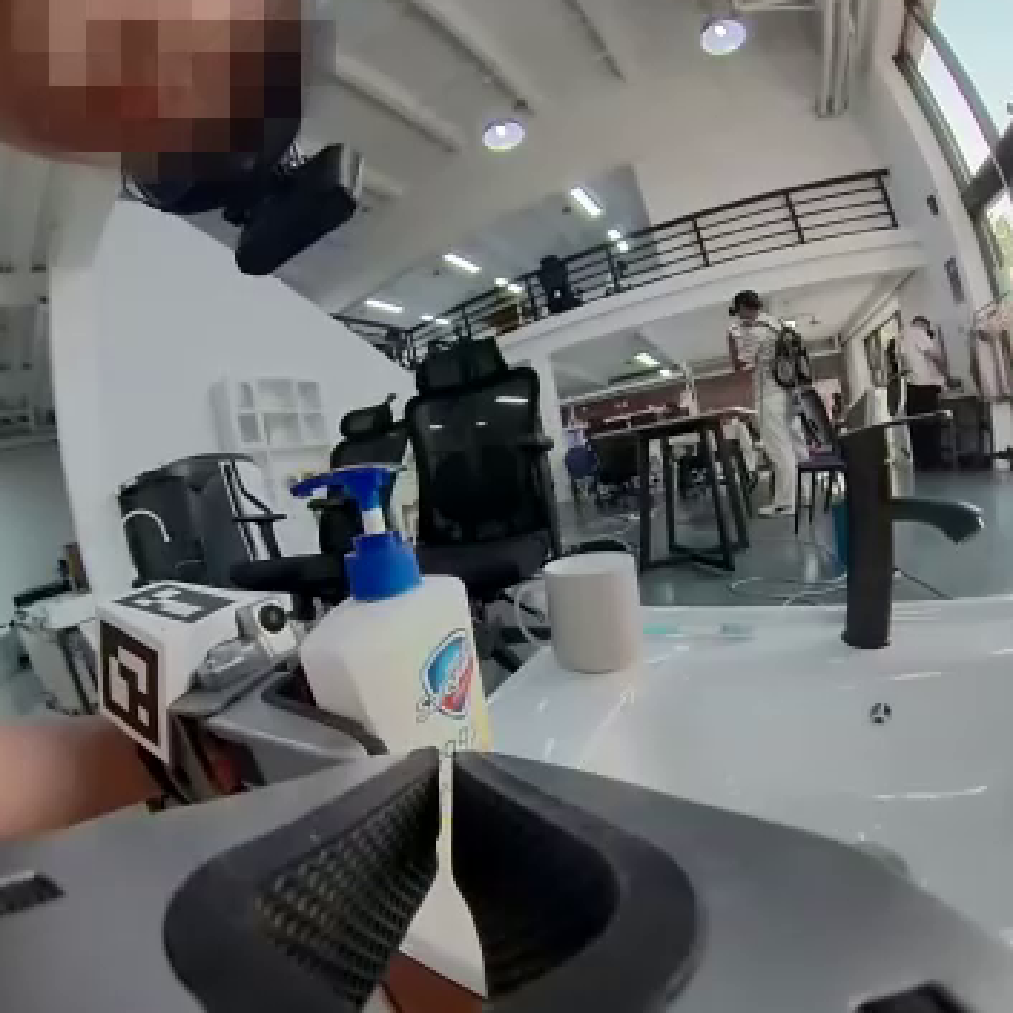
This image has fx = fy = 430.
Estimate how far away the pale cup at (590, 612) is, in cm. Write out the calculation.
Actual size ≈ 8.2 cm
Edges: (546, 616), (637, 609)
Size in pixels = √((637 − 546)² + (616 − 609)²) = 91 px
Distance = focal length × actual size / size in pixels = 430 × 8.2 / 91 = 38.7 cm
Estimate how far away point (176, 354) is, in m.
3.031
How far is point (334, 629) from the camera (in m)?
0.162
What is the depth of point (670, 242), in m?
4.902
